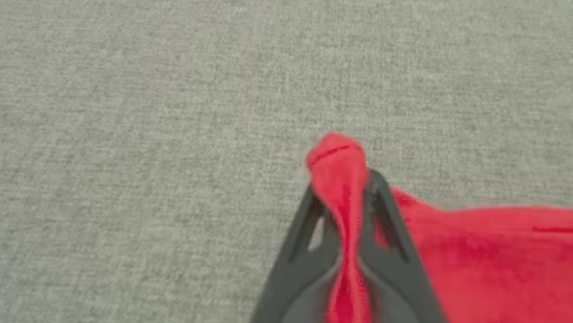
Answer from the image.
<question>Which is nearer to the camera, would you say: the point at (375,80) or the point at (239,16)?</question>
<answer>the point at (375,80)</answer>
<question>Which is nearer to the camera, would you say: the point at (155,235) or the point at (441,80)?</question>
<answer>the point at (155,235)</answer>
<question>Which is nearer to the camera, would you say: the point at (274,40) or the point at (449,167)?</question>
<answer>the point at (449,167)</answer>
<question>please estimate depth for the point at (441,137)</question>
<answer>5.4 in</answer>
